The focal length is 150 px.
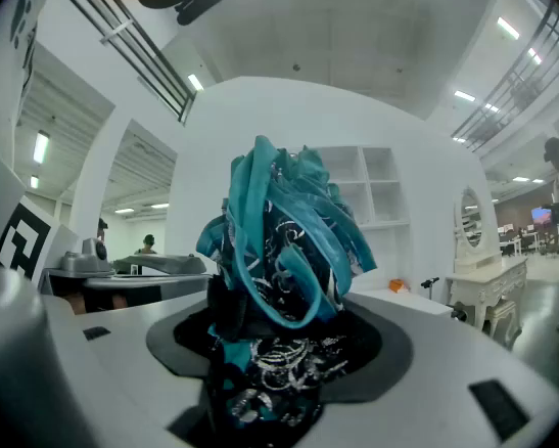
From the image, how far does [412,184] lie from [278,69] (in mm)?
3986

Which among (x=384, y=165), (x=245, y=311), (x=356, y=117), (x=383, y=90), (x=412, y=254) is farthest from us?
(x=383, y=90)

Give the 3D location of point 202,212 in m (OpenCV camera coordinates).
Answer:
(-0.840, -0.121, 1.577)

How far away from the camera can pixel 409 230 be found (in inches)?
37.63

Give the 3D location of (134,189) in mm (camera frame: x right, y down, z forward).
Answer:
(-3873, -853, 3108)

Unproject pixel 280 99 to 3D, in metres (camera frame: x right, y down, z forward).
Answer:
(0.026, -1.581, 1.624)

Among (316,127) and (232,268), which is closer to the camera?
(232,268)

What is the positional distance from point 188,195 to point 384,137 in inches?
89.97

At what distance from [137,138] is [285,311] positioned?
103.31 inches

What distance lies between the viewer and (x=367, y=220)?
3.545 feet

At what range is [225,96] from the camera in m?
1.874

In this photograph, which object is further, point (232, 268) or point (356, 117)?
point (356, 117)

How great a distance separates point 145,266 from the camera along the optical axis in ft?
2.885

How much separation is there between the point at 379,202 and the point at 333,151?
1.984 ft

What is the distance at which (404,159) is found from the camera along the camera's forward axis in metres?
1.209

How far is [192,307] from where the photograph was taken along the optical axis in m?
0.069

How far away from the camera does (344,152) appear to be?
1.208 meters

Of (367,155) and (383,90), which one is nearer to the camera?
(367,155)

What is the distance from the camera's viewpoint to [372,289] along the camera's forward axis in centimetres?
114.2

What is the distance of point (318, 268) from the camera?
7.5 cm

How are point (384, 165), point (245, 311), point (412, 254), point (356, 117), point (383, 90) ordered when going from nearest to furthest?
1. point (245, 311)
2. point (412, 254)
3. point (384, 165)
4. point (356, 117)
5. point (383, 90)

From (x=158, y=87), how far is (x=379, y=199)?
328.3 cm

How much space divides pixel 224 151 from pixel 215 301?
6.282ft
